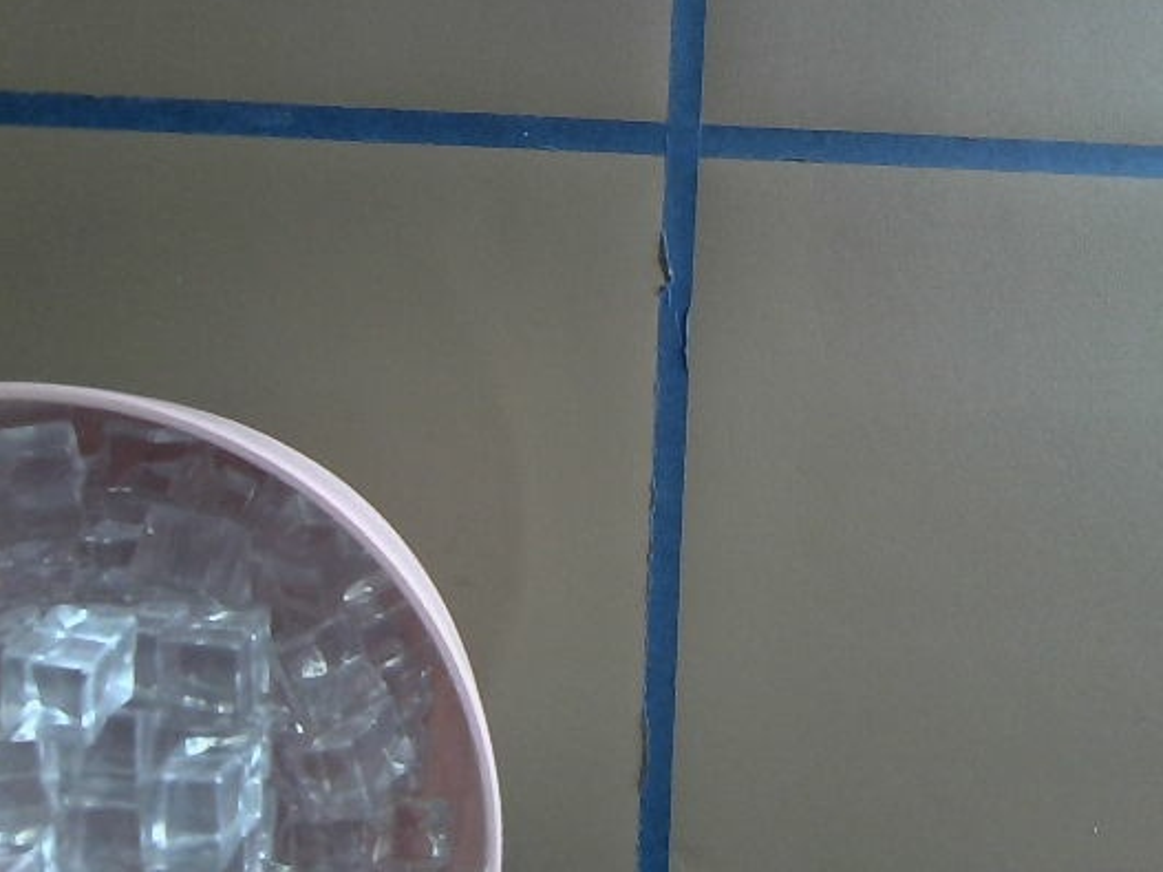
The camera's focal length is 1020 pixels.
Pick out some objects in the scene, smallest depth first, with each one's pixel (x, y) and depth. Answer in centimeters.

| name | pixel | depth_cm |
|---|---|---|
| clear plastic cube | [109, 771] | 25.9 |
| clear plastic cube | [179, 548] | 25.9 |
| clear plastic cube | [197, 813] | 26.0 |
| clear plastic cube | [217, 663] | 26.0 |
| clear plastic cube | [323, 674] | 26.2 |
| clear plastic cube | [349, 769] | 26.6 |
| clear plastic cube | [422, 828] | 27.3 |

